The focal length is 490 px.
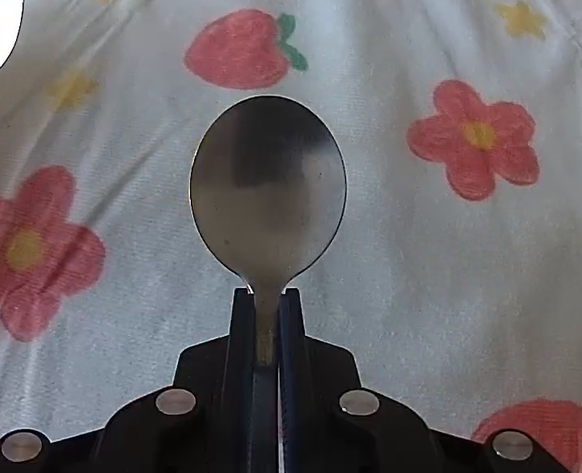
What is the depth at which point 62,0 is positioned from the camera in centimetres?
22.5

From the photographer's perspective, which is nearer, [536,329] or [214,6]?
[536,329]

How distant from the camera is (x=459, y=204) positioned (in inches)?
6.78

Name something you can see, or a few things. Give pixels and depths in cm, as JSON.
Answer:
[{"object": "round spoon", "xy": [268, 189], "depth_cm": 13.3}]

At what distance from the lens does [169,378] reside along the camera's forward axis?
0.150m

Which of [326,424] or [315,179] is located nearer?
[326,424]

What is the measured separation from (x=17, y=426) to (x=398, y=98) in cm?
19.0

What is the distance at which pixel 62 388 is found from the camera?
0.148 m

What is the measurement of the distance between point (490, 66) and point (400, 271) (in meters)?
0.107

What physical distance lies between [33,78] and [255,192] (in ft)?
0.476

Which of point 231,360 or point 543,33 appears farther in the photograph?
point 543,33

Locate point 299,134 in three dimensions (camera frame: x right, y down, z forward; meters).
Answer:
(0.002, -0.028, 0.133)

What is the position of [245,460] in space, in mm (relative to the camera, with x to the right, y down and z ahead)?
(-7, 37, 75)

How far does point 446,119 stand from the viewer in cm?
18.7

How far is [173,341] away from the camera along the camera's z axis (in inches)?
6.10

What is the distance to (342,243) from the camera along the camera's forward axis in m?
0.168

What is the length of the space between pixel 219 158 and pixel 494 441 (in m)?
0.097

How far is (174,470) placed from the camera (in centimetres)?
7.2
